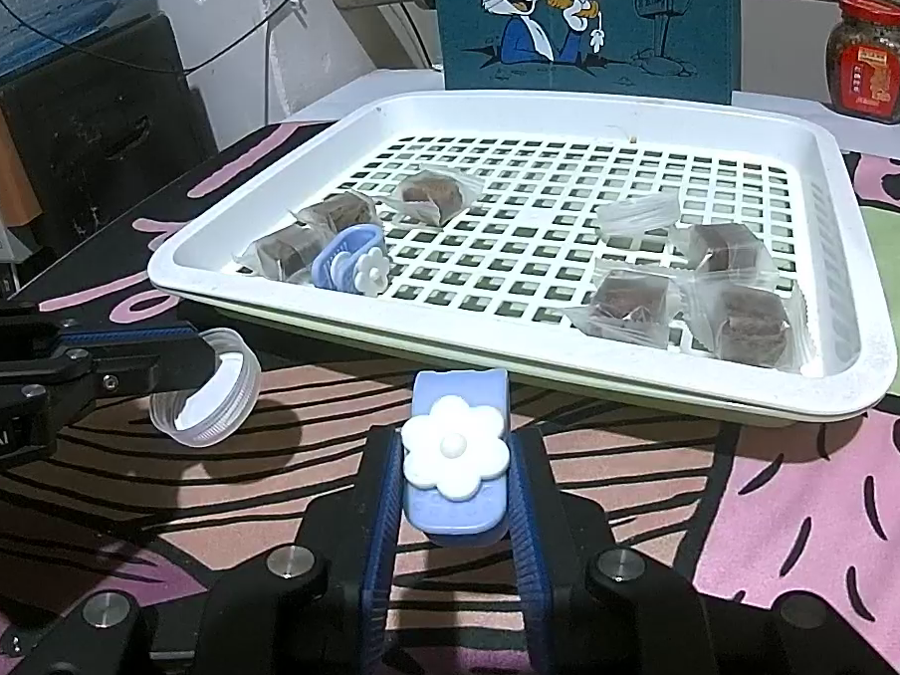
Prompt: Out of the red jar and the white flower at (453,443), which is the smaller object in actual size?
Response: white flower

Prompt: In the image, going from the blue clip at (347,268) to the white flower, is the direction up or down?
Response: down

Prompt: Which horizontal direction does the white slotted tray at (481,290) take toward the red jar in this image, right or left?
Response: right

